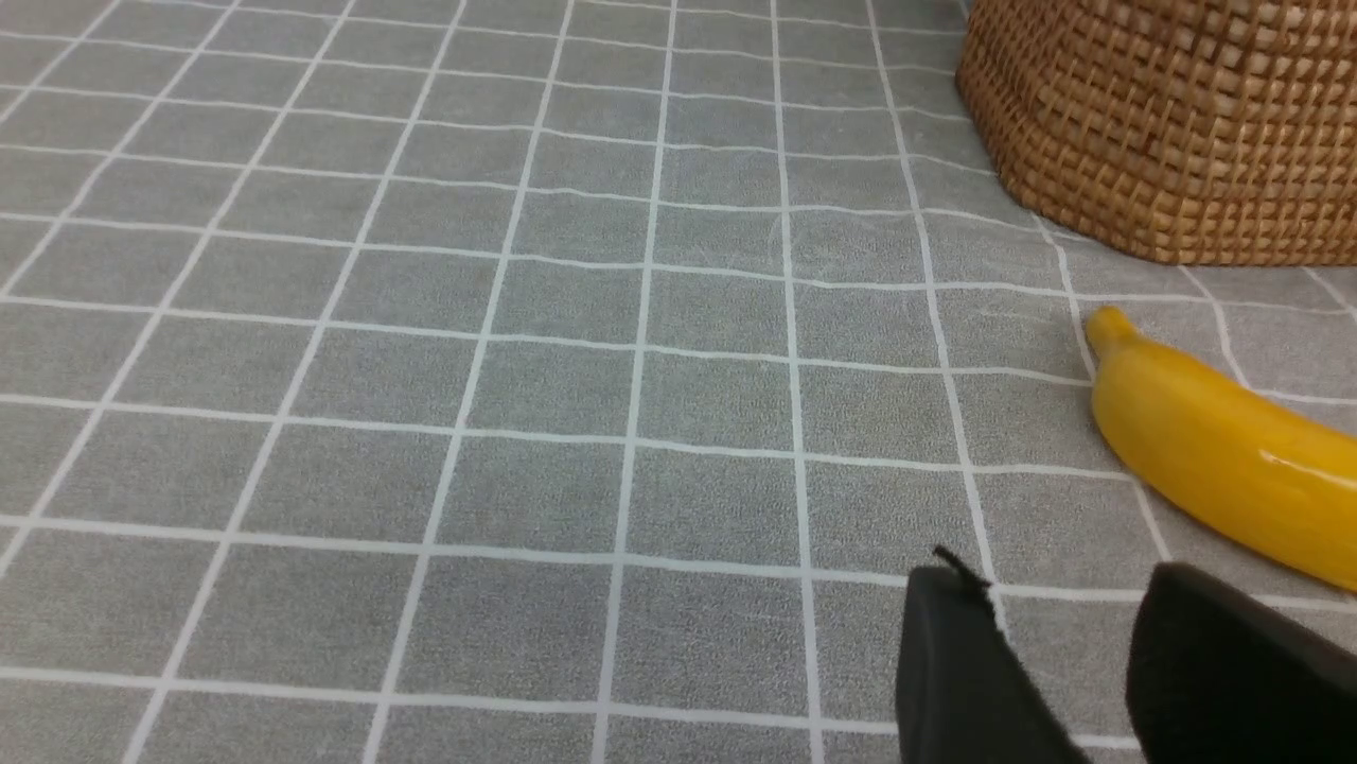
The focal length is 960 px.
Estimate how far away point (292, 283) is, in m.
0.297
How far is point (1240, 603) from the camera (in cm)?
10.1
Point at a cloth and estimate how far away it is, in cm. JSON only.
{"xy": [530, 372], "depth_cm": 27.7}
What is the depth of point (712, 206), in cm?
34.5
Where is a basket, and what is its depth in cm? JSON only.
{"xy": [1166, 127], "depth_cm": 31.1}
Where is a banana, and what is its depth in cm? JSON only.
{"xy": [1219, 457], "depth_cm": 24.2}
